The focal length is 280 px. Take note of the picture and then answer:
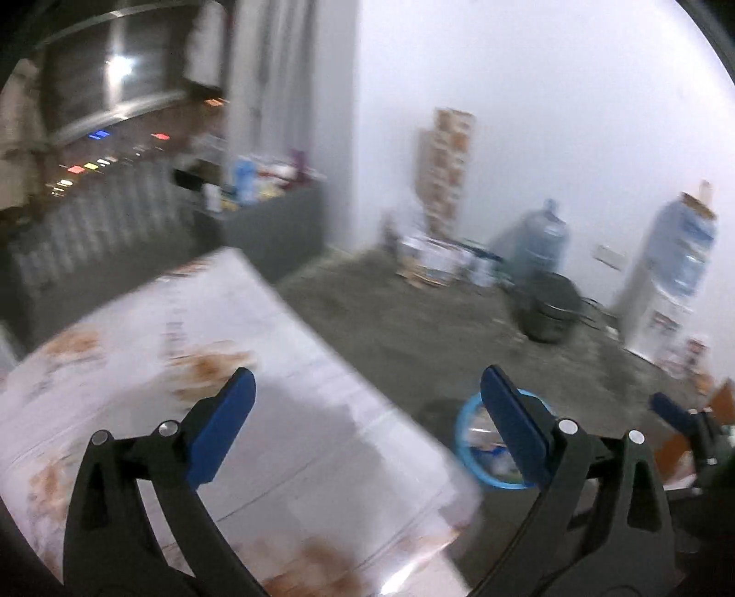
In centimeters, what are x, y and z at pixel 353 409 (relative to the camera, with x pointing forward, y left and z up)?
(26.7, 1.5, -11.7)

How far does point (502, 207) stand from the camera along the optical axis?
4.367ft

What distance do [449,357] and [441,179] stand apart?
92.9cm

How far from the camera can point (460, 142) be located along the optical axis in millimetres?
1214

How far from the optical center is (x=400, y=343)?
981 millimetres

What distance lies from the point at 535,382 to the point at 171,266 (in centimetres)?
189.3

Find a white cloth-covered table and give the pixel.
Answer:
(230, 368)

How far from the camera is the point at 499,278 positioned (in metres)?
1.286

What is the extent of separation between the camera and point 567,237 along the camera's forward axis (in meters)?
1.061

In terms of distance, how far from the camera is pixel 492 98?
107.1 centimetres

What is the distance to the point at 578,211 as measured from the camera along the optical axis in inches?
41.54

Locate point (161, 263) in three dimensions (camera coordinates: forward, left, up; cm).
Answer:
(139.9, 129.4, 18.3)

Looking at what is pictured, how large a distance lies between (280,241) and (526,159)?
123.5cm

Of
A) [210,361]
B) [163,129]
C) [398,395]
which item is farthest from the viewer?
[163,129]

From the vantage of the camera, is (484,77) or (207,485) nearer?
(207,485)

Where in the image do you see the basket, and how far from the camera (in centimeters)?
(460, 431), 49.7 centimeters

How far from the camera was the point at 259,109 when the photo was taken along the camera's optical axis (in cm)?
106.6

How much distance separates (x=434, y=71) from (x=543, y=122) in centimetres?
65.8

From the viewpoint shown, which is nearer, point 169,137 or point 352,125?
point 352,125
